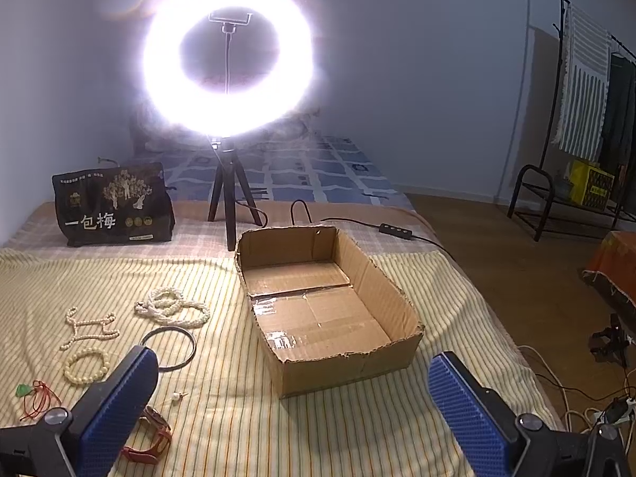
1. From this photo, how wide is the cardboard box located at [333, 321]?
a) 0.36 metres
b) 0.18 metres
b
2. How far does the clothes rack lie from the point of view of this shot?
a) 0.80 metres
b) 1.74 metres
b
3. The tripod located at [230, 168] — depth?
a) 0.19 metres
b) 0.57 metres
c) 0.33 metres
b
